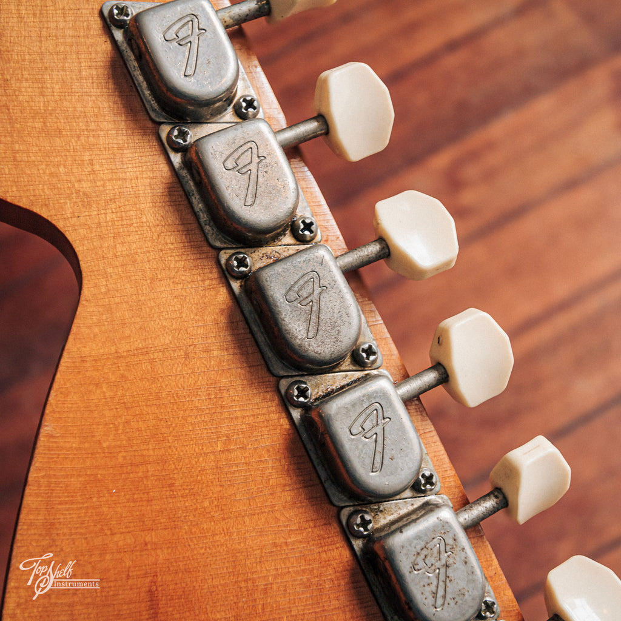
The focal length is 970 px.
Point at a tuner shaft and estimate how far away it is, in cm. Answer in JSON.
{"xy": [302, 131], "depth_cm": 17.8}
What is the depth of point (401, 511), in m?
0.17
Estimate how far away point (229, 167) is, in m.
0.17
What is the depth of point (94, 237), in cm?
17.0
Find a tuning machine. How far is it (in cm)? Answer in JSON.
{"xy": [322, 293], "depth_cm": 16.6}
